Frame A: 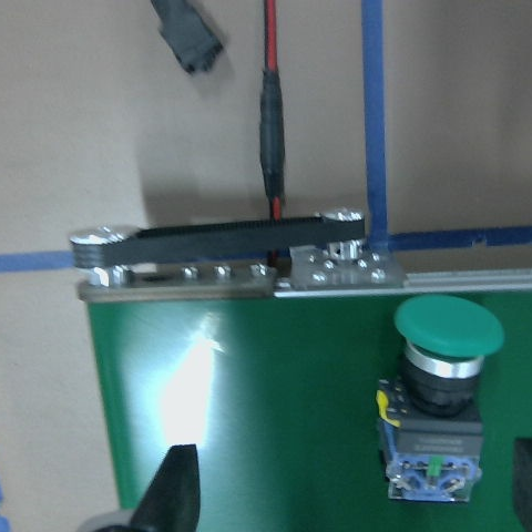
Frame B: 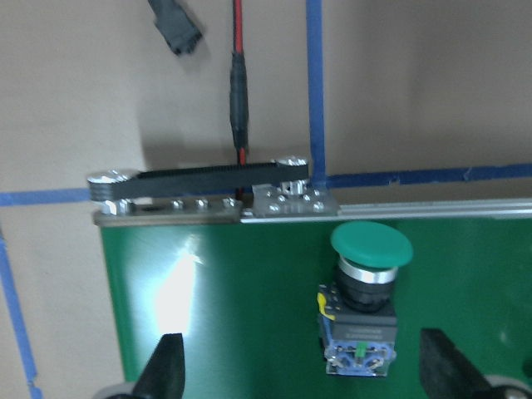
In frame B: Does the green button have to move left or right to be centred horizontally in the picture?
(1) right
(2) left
(2) left
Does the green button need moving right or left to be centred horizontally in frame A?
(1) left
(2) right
(1) left
